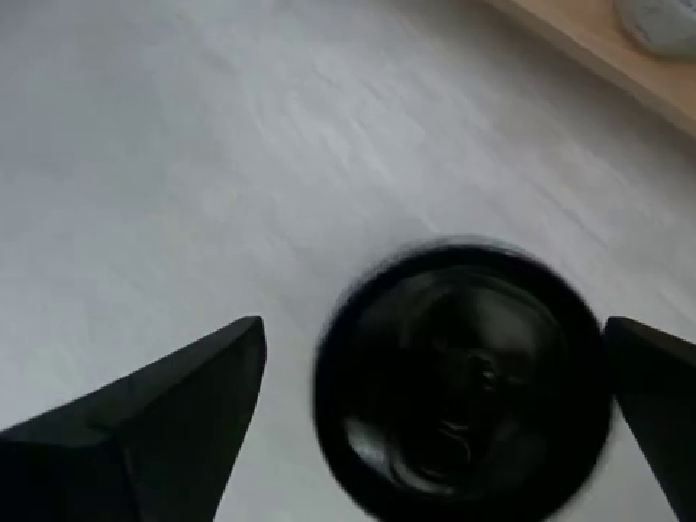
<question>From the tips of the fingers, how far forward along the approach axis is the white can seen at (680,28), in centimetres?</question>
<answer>10.9</answer>
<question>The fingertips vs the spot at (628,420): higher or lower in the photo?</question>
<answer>higher</answer>
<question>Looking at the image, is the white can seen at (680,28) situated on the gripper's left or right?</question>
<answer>right</answer>
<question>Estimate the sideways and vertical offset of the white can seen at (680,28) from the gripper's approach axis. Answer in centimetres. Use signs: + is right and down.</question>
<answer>(10.2, -7.6)</answer>
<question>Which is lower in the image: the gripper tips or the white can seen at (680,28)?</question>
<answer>the gripper tips</answer>
